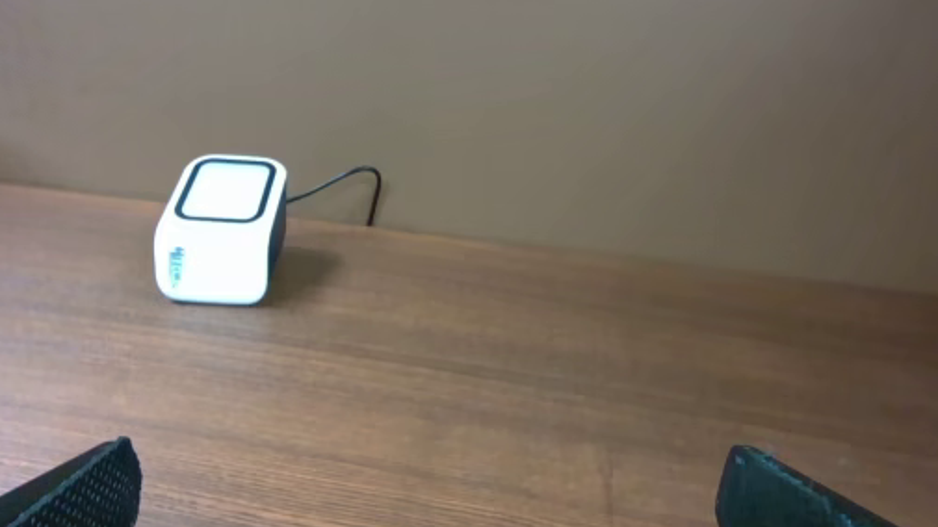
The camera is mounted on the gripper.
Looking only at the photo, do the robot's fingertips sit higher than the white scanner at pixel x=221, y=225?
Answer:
no
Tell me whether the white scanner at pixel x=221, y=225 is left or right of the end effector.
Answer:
left
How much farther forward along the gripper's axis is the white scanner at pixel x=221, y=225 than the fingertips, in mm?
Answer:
363 mm
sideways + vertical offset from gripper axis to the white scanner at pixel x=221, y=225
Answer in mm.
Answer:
left by 164 mm; down by 104 mm
